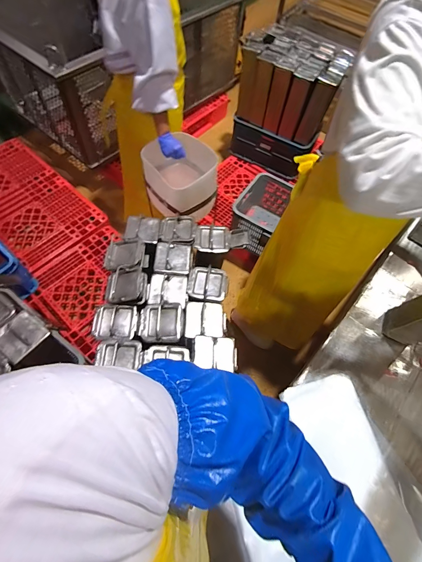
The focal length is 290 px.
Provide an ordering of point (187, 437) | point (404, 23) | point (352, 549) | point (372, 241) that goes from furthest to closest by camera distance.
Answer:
1. point (372, 241)
2. point (404, 23)
3. point (352, 549)
4. point (187, 437)

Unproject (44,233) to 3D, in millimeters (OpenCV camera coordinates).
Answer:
(-916, -261, 1610)

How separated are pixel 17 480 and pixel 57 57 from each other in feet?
7.868

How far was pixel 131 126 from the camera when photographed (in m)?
1.391

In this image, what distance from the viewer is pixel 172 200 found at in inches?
47.79

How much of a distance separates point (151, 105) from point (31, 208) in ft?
3.442

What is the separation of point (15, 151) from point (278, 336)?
76.00 inches

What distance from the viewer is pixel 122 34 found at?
0.940 metres

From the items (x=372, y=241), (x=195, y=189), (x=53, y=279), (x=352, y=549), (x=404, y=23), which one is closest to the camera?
(x=352, y=549)

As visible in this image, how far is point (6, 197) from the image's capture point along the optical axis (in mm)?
1691

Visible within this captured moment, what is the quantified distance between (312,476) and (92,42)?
2.691 meters

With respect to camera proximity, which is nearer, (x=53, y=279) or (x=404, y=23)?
(x=404, y=23)

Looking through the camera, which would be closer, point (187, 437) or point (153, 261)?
point (187, 437)

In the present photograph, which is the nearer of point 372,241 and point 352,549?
point 352,549

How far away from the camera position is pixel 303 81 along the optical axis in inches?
58.64

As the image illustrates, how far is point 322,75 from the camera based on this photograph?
1.468m

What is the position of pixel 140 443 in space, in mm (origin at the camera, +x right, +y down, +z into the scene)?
(-45, 103, 186)

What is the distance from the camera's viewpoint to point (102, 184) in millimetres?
2035

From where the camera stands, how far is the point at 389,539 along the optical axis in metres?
0.668

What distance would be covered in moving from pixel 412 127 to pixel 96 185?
1.960 metres

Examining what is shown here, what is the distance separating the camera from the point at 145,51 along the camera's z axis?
980 mm

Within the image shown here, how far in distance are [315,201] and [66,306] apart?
124.0 cm

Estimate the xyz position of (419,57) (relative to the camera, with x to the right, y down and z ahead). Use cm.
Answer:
(30.8, -32.9, 43.2)
